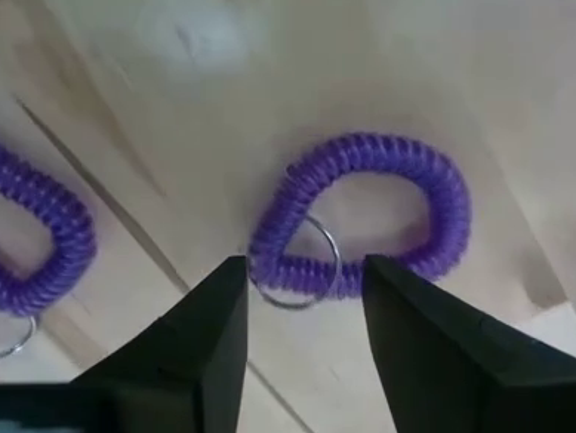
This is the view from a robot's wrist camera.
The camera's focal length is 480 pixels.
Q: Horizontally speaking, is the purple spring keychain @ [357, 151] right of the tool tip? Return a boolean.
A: true
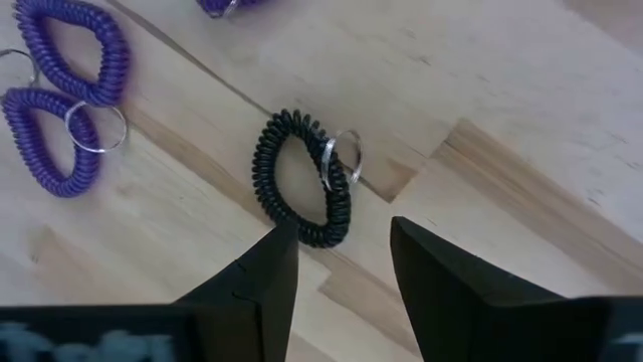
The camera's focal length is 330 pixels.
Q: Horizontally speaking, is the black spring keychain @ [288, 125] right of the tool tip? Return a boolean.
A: false
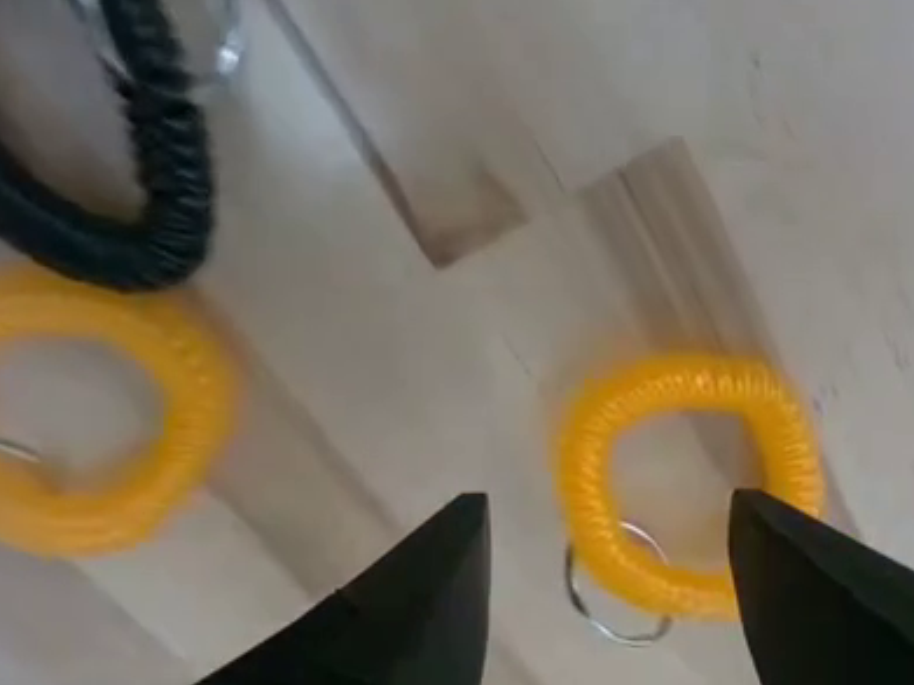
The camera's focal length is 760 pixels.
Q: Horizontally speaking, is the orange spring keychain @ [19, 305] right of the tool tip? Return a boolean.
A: false
